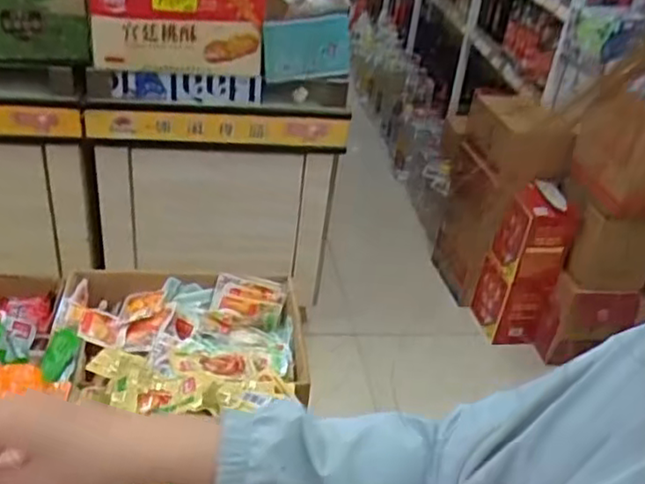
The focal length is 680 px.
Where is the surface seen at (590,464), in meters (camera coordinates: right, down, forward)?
(0.115, 0.095, 0.292)

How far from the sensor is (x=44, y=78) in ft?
5.41

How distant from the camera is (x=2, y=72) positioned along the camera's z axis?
63.83 inches

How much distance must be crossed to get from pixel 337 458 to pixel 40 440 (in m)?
0.18

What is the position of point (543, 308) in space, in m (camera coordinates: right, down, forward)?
(0.764, 0.233, 2.388)

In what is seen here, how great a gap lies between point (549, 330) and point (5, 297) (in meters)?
1.93

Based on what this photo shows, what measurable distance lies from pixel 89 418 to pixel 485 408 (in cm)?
25.4

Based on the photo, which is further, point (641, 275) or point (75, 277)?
point (641, 275)

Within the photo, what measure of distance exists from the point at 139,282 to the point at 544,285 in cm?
166.0

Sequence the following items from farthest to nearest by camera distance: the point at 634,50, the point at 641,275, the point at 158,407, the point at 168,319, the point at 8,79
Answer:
the point at 634,50 > the point at 641,275 > the point at 8,79 > the point at 168,319 > the point at 158,407

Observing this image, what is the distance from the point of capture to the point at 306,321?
2202mm

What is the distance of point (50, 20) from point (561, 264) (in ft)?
5.58

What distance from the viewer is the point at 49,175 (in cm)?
176.0

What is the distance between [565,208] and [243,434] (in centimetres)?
199.5

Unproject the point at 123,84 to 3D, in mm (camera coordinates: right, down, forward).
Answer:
(-491, -386, 1658)

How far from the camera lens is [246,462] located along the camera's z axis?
411 mm

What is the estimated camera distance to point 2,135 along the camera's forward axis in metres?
1.68

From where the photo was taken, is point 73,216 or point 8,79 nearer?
point 8,79

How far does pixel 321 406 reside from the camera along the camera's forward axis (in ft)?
7.37

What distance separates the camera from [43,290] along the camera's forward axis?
41.07 inches

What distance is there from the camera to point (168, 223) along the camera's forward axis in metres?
1.96

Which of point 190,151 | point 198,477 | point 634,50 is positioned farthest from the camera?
point 634,50

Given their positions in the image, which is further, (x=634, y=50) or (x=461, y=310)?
(x=634, y=50)
